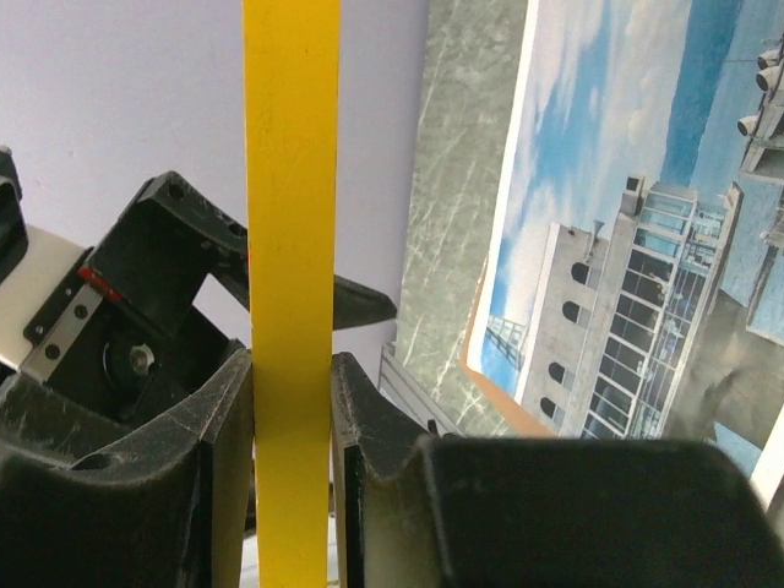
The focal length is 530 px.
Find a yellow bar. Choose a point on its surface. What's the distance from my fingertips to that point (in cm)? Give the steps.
Where the fingertips would meet: at (297, 358), depth ≈ 14.9 cm
Yellow bar: at (288, 27), depth ≈ 10.8 cm
Forward = object depth − fingertip depth = 10.8 − 14.9 = -4.1 cm
Right of the fingertips ≈ 0.0 cm
Down from the fingertips ≈ -7.2 cm
Distance = √(forward² + right² + down²) = √((-4.1)² + 0.0² + (-7.2)²) = 8.3 cm
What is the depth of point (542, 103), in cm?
46.2
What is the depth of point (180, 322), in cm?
24.1
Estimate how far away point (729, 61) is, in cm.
31.5
